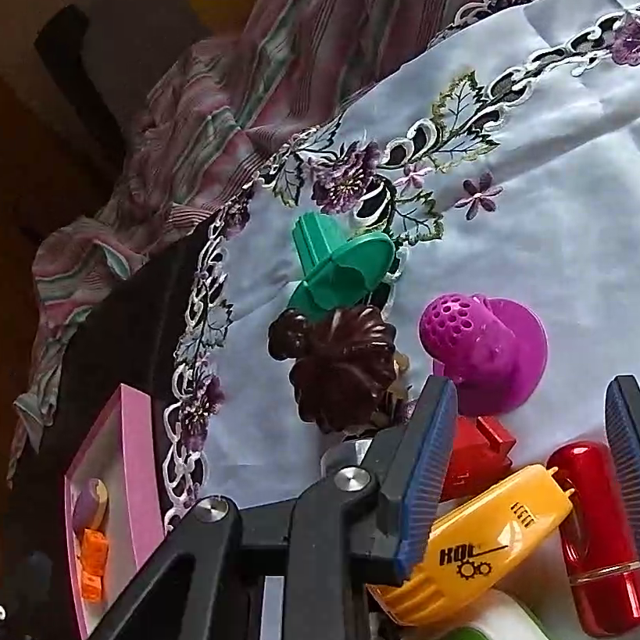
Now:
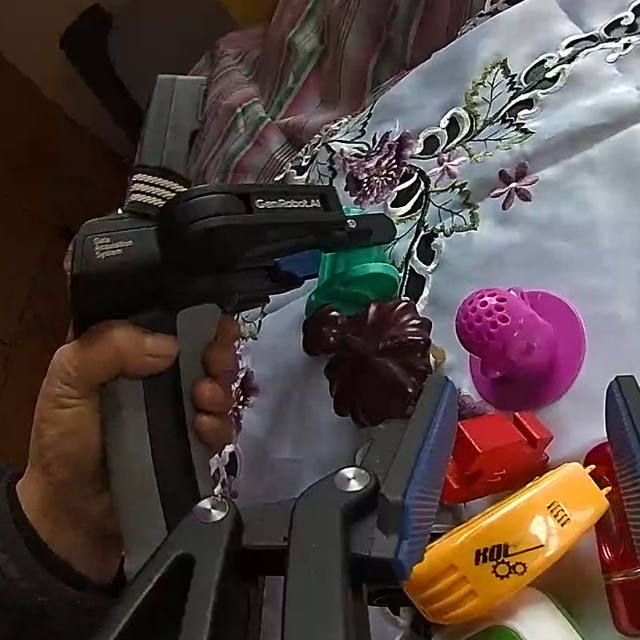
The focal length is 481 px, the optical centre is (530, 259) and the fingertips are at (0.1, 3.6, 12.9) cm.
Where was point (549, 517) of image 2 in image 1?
[513, 518]
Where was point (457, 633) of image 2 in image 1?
[423, 635]
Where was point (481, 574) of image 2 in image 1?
[447, 575]
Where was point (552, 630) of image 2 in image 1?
[520, 631]
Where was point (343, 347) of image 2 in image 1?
[308, 352]
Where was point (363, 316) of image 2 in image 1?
[328, 322]
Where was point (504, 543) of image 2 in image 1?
[468, 543]
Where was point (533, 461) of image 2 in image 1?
[496, 464]
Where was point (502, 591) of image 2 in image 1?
[467, 592]
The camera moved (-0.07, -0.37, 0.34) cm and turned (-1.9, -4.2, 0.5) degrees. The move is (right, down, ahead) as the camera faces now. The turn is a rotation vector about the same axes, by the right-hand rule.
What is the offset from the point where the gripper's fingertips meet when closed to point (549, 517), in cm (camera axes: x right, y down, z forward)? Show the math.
In image 1: (513, 518)
Lens distortion: large, but it mostly cancels out here
With the camera's turn undone = (513, 518) rotated by (1.9, 4.2, -0.5) degrees = (550, 498)
Disparity in y = 498 - 517 = -19 px
Pixels from centre = 498 - 259 = 239 px
Depth = (focal length * move down - pixels from centre * move ahead) / disparity = (481 * (-0.37) - 239 * 0.34) / (-19) = (-177.97 - 81.26) / (-19) = -259.23 / (-19) = 13.6 cm
Right of the camera ~ 0.6 cm
Down from the camera ~ 8.1 cm
From the fingertips = (right, down, depth) - fingertips = (0.6, 8.1, 13.6) - (0.1, 3.6, 12.9) = (0.5, 4.5, 0.7) cm
Between the fingers? no
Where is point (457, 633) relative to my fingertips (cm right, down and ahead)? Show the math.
In image 1: (423, 635)
Lens distortion: too large to triangulate
Estimated depth ~ 12.1 cm
Right of the camera ~ -2.4 cm
Down from the camera ~ 12.2 cm
From the fingertips = (right, down, depth) - fingertips = (-2.4, 12.2, 12.1) - (0.1, 3.6, 12.9) = (-2.5, 8.6, -0.8) cm
Between the fingers? no
